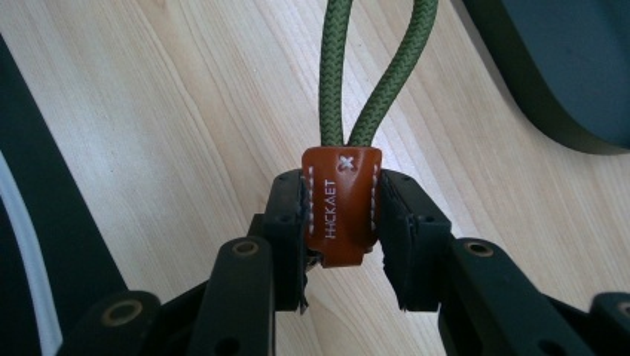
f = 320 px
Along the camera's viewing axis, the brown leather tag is 88 mm out.
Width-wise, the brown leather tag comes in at 19 mm.
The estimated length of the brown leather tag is 35 mm.
